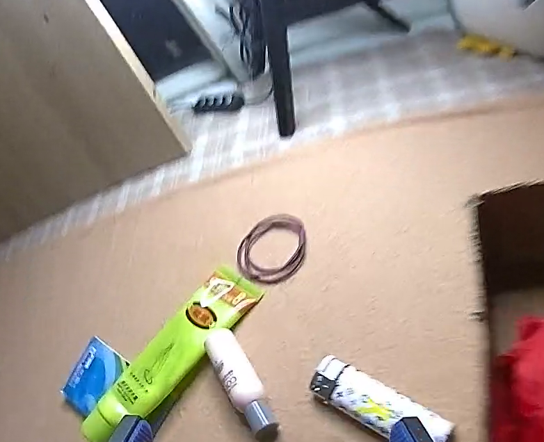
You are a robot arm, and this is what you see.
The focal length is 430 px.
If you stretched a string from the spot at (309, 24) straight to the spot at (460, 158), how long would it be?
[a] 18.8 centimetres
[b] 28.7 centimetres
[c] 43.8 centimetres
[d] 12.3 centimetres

b

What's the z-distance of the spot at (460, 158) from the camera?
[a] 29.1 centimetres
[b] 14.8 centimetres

a

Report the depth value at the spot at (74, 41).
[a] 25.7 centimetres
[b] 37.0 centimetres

b

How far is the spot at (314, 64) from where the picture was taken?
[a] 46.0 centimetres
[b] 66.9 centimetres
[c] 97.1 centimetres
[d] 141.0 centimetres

a

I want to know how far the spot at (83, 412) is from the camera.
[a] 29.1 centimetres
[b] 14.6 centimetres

a

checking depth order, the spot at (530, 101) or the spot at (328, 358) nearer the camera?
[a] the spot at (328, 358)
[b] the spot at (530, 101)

a

